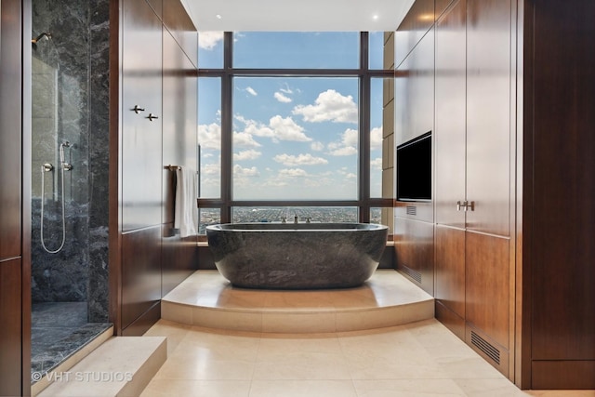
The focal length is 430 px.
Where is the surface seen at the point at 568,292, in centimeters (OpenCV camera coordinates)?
(138, 48, 217)

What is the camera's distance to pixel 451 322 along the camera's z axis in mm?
3121

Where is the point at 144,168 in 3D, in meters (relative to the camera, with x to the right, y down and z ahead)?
(-1.12, -0.22, 3.14)

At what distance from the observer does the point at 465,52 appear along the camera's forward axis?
288 cm

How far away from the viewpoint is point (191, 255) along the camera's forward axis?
4609 millimetres

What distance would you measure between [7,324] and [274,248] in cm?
221

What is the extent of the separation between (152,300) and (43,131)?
1.47 metres

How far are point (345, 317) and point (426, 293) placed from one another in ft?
2.97

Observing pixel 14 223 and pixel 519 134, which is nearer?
pixel 14 223

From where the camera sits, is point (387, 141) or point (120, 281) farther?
point (387, 141)

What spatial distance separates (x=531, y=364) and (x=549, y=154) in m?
1.08

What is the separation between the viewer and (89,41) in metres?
2.73

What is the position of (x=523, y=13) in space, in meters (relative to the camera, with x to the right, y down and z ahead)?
(1.15, -0.94, 2.17)

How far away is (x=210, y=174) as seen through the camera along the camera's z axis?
511 centimetres

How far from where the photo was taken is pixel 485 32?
2.58 meters

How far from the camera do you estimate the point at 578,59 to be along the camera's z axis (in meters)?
2.18

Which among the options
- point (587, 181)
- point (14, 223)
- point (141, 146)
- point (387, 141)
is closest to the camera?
point (14, 223)

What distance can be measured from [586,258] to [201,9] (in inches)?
155

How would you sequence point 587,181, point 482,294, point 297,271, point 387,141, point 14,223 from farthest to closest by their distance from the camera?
point 387,141, point 297,271, point 482,294, point 587,181, point 14,223

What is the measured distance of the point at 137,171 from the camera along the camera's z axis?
2998mm

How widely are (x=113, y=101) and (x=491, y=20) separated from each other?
7.73 feet

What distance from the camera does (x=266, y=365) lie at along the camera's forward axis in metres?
2.54
